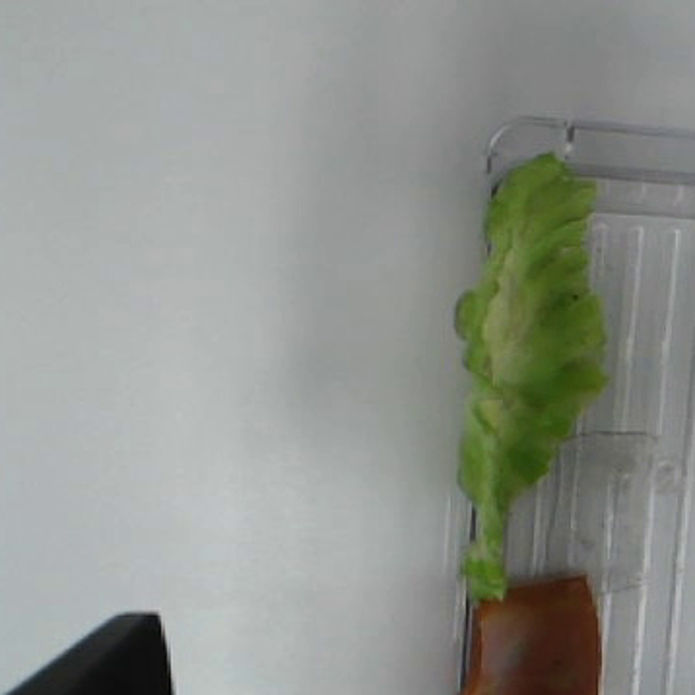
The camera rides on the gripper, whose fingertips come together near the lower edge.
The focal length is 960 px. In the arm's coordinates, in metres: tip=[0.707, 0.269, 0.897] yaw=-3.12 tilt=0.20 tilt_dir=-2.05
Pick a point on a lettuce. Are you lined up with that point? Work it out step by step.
Lettuce: pixel (530, 325)
Spot straight below the gripper: (404, 421)
Gap right in the picture ≈ 0.035 m
Gap up in the picture ≈ 0.030 m
Picture right, in the arm's axes = (cos(yaw), sin(yaw)) = (cos(-3.12), sin(-3.12)) = (-1.000, -0.022)
Picture up, in the arm's axes = (-sin(yaw), cos(yaw)) = (0.022, -1.000)
Move = gap right * picture right + gap up * picture up = 0.035 * (-1.000, -0.022) + 0.030 * (0.022, -1.000) = (-0.034, -0.031) m
Target = tip + move = (0.707, 0.269) + (-0.034, -0.031) = (0.673, 0.238) m
Distance to move = sqrt((-0.034)^2 + (-0.031)^2) = 0.046 m
Lined up (within 0.02 m)? 0.046 >= 0.02, so no
